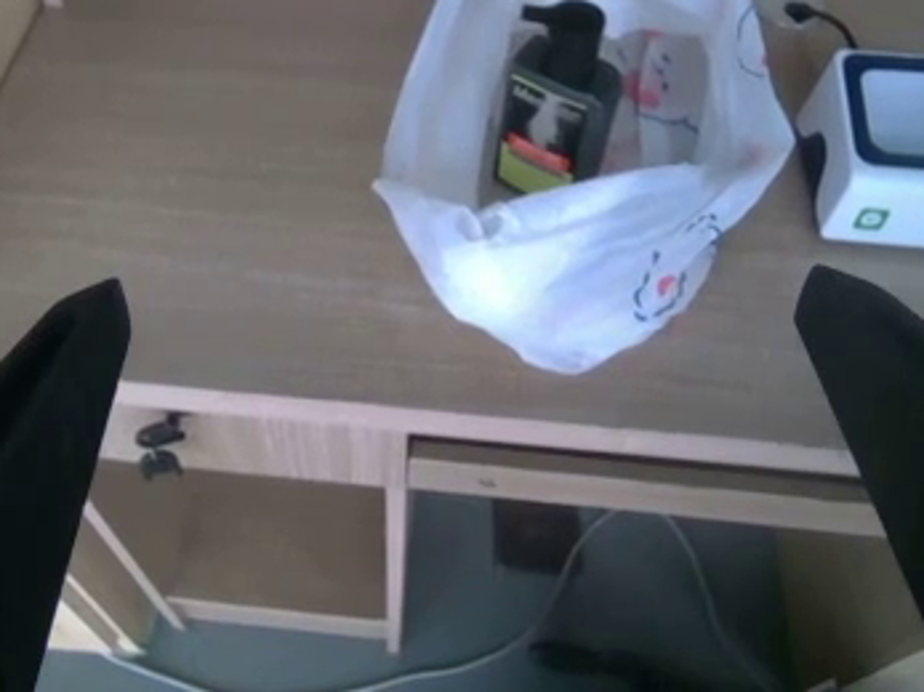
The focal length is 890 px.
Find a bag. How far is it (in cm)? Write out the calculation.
Position in the image: (592, 139)
Endpoints: (419, 40), (738, 218)
Apparent span = sqrt((738 - 419)**2 + (218 - 40)**2) = 365 px
Physical span ~ 22.0 cm
Depth = focal length * physical span / apparent span = 890 * 22.0 / 365 = 53.6 cm
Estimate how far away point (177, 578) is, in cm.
103.2
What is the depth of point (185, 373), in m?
0.503
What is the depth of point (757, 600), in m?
1.121
